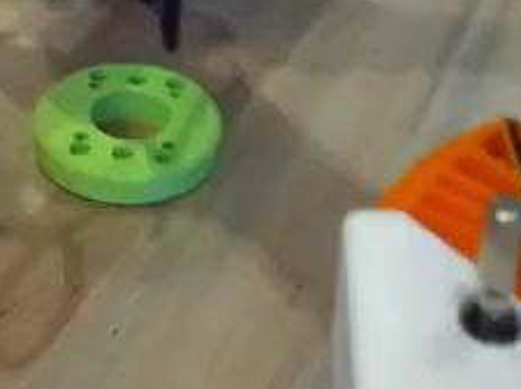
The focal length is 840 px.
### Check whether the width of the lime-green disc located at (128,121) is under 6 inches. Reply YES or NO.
YES

